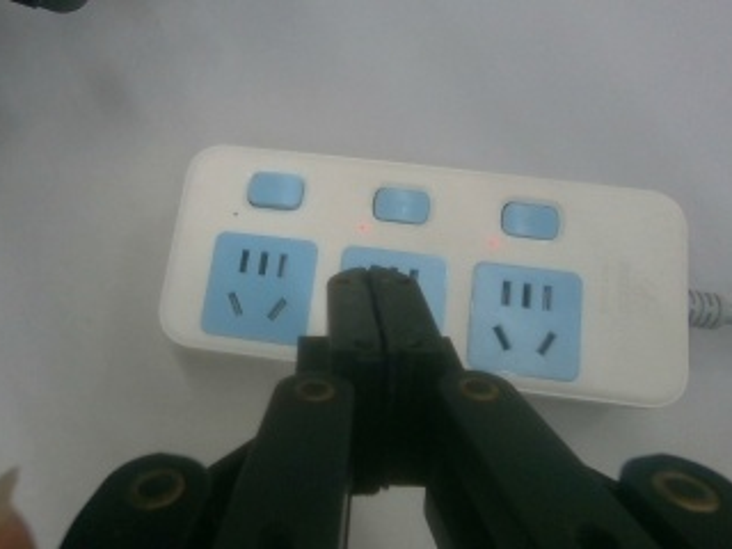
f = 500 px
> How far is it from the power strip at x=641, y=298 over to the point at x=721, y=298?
That's roughly 1.3 in.
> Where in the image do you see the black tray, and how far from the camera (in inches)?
I can't tell, because I don't see any black tray.
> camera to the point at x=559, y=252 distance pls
I'd say 6.5 in.
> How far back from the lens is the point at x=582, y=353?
The point at x=582, y=353 sits about 6.2 in away.
